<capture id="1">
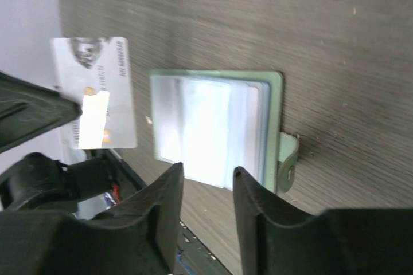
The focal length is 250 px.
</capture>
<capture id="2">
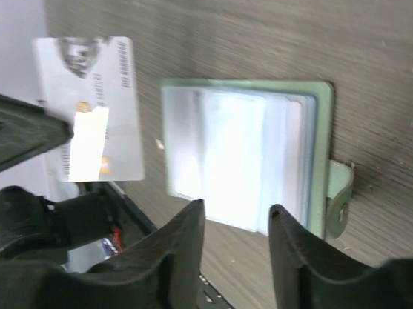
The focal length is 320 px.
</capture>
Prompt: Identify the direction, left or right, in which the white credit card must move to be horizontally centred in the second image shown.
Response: right

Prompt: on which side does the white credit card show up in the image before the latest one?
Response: left

